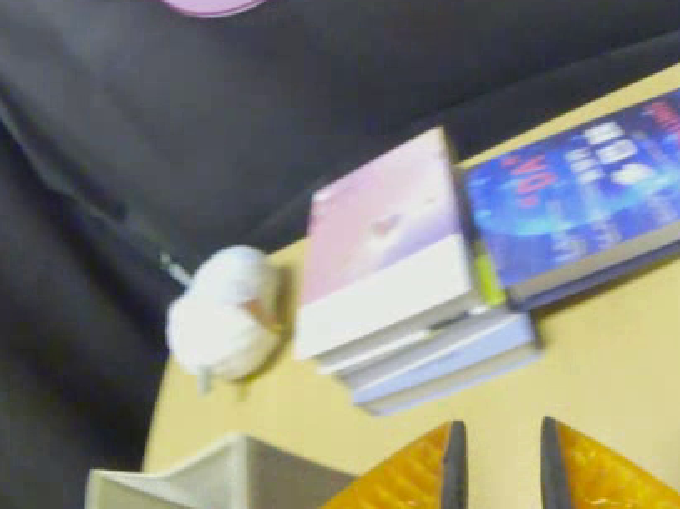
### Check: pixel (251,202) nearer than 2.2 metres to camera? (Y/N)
Y

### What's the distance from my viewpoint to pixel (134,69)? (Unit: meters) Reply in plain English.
Relative to the camera, pixel (134,69) sits at a depth of 0.732 metres.

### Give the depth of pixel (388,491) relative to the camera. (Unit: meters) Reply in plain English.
The z-distance from the camera to pixel (388,491) is 0.109 metres.

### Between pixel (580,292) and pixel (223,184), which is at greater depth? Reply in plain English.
Measured from the camera, the farther of pixel (580,292) and pixel (223,184) is pixel (223,184).

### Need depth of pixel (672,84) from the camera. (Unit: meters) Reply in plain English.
The camera is separated from pixel (672,84) by 0.496 metres.

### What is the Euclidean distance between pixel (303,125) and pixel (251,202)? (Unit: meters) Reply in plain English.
Measured point to point, pixel (303,125) and pixel (251,202) are 0.180 metres apart.

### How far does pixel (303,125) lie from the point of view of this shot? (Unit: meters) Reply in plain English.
Relative to the camera, pixel (303,125) sits at a depth of 0.779 metres.

